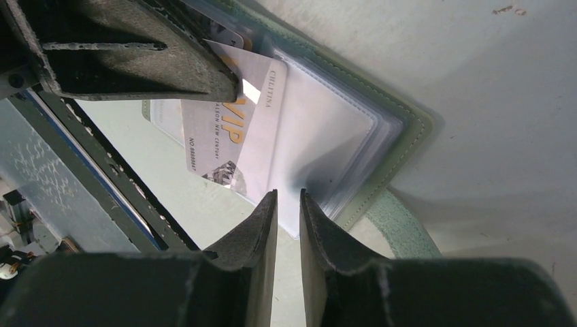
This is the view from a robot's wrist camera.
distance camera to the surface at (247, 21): 13.0 cm
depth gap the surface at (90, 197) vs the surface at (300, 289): 14.9 cm
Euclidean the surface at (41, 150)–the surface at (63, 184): 5.6 cm
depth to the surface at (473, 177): 11.6 cm
